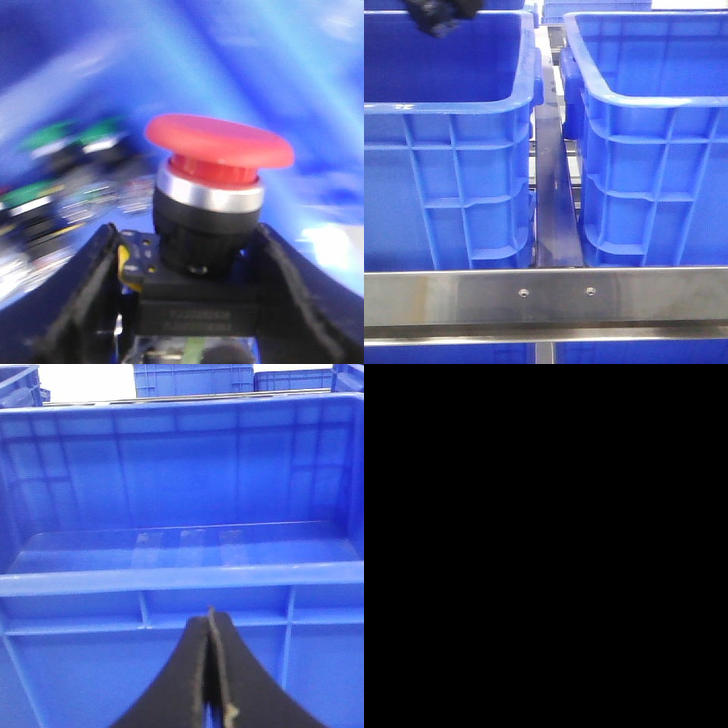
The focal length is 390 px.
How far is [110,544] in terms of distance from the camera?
0.474 metres

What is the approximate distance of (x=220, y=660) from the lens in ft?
0.287

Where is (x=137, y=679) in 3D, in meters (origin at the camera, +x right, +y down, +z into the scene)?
(-0.023, 0.070, 0.212)

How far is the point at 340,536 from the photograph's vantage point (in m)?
0.445

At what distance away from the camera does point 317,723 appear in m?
0.064

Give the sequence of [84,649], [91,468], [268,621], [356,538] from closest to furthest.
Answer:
[268,621] < [84,649] < [356,538] < [91,468]

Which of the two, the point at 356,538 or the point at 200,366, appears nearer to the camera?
the point at 356,538

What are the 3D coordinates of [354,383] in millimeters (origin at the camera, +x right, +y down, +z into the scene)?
(233, -219, 518)

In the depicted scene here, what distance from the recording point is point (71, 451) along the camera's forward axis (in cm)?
44.7

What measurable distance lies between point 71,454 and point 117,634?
0.306 meters

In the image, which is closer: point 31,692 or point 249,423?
point 31,692

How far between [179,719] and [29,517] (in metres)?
0.463

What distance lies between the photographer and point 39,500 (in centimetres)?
48.2

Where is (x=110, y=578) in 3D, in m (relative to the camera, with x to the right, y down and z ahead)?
(-0.031, 0.014, 0.171)

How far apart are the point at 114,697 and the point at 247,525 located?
0.305m

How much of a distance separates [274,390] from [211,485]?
3.153 feet

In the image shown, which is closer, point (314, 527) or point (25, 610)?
point (25, 610)

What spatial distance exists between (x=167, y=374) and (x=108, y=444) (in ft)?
2.511

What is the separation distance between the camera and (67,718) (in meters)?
0.232

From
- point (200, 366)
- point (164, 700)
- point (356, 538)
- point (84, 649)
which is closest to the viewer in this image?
point (164, 700)

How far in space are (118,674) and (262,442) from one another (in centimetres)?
30.7

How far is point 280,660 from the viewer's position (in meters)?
0.197

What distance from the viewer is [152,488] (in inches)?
18.28
